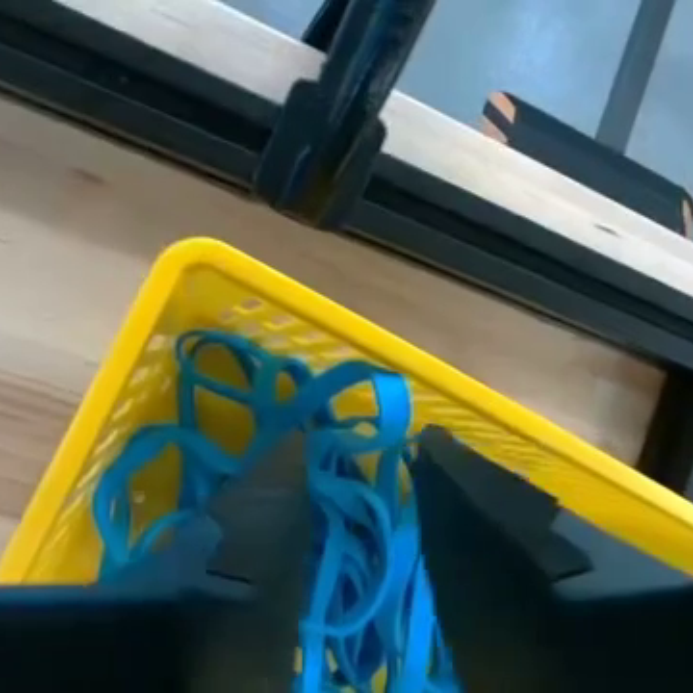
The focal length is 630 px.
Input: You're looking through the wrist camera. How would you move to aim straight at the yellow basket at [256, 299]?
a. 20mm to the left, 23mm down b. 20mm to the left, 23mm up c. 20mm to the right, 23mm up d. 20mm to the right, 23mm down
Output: b
